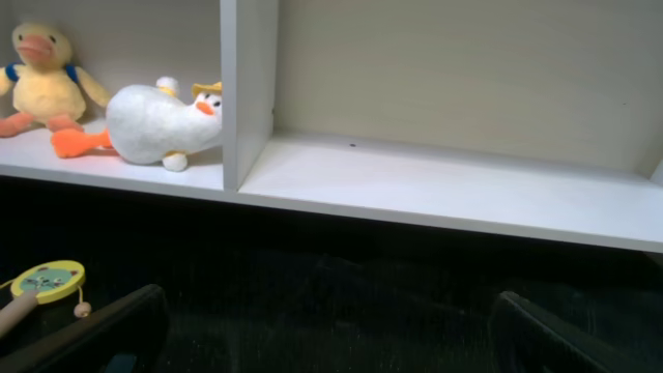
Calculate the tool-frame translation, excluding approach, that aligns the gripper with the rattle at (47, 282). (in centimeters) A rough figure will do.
It's 24 centimeters to the left and 13 centimeters down in the gripper's frame.

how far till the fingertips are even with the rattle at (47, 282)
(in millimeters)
Still 133 millimeters.

